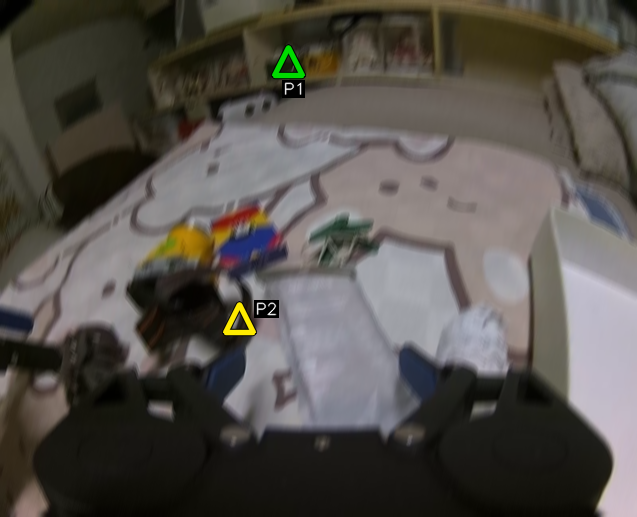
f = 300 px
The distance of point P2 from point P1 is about 113.7 centimetres.
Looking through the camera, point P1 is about 93.6 centimetres away.
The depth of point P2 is 21.5 centimetres.
